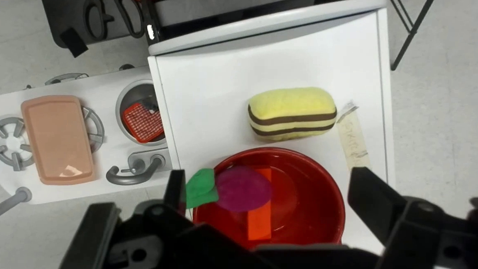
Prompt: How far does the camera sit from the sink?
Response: 74.0 centimetres.

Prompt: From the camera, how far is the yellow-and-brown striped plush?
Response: 29.0 centimetres.

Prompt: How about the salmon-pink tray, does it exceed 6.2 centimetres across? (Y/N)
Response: Y.

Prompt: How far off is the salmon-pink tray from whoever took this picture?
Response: 74.1 centimetres.

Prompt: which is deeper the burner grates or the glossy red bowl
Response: The burner grates.

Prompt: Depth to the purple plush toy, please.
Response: 29.9 centimetres.

